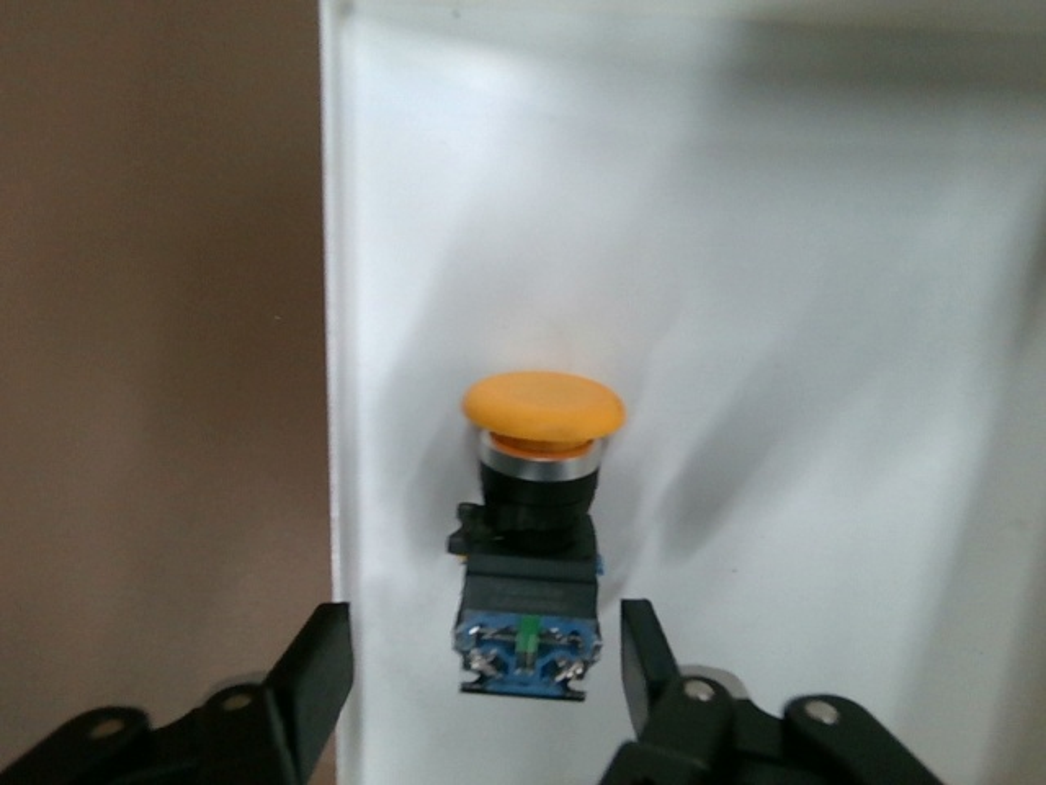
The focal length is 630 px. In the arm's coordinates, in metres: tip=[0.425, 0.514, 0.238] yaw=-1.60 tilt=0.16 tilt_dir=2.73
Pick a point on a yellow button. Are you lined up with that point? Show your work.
Yellow button: at (535, 493)
Spot straight below the gripper: (489, 604)
Gap right in the picture ~ 0.012 m
Gap up in the picture ~ 0.026 m
Picture right, in the arm's axes = (cos(yaw), sin(yaw)) = (cos(-1.60), sin(-1.60)) = (-0.029, -1.000)
Picture up, in the arm's axes = (-sin(yaw), cos(yaw)) = (1.000, -0.029)
Move = gap right * picture right + gap up * picture up = 0.012 * (-0.029, -1.000) + 0.026 * (1.000, -0.029) = (0.026, -0.013) m
Target = tip + move = (0.425, 0.514) + (0.026, -0.013) = (0.451, 0.501) m
Length of the move = sqrt(0.026**2 + (-0.013)**2) = 0.029 m
Lined up (within 0.02 m)? 0.029 >= 0.02, so no
